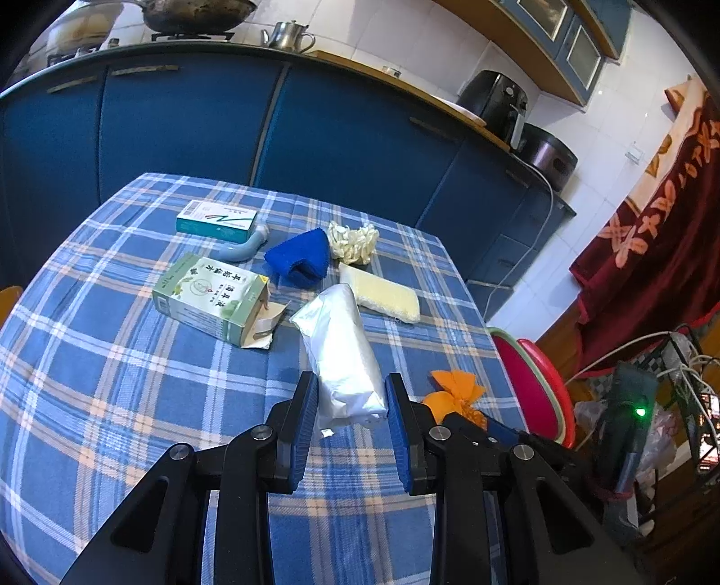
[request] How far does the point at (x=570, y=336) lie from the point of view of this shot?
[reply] 871 mm, roughly.
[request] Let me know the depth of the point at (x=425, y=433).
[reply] Looks like 77 mm.
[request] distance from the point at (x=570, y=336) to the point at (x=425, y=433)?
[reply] Approximately 1170 mm.
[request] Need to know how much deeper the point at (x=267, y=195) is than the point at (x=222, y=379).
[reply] Roughly 211 mm.
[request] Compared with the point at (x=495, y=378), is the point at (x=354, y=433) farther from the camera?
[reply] no
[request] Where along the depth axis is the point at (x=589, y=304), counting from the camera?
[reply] 655 mm or so.
